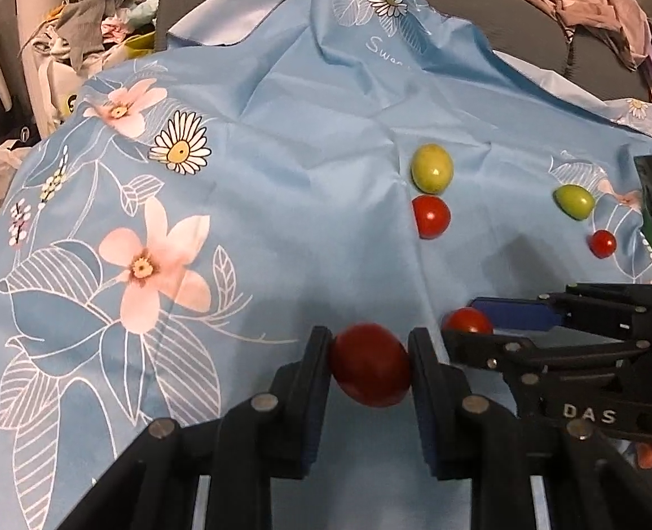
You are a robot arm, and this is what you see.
Input: Is the point at <199, 172> more distant from the camera than 30 cm?
A. Yes
B. No
Output: B
Input: Which one is closer up, the point at <370, 292> or the point at <118, 96>?
A. the point at <118, 96>
B. the point at <370, 292>
Output: B
Input: Between the point at <216, 207> and the point at <434, 58>, which is further from where the shot was taken?
A. the point at <434, 58>
B. the point at <216, 207>
Output: A
Input: Check whether the point at <405, 487> lies at a greater depth than the point at <153, 249>.
A. No
B. Yes
Output: A
